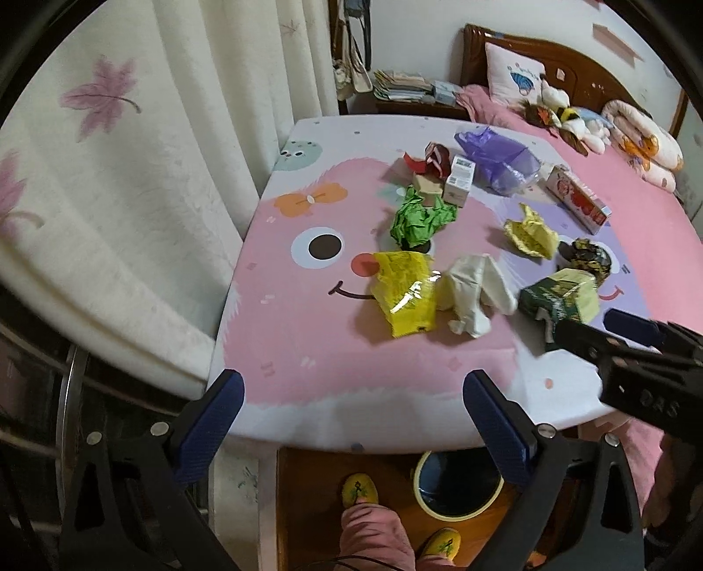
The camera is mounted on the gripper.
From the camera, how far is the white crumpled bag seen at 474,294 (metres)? Looks like 0.223 metres.
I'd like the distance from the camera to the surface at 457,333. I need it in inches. Maybe 9.3 inches.
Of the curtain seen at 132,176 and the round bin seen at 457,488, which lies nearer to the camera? The curtain is closer.
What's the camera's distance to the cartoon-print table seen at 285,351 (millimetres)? Looks like 266 millimetres.
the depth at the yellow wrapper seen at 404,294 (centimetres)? About 23.9 centimetres from the camera.
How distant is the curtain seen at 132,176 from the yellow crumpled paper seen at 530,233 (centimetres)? Estimated: 43.3 centimetres.
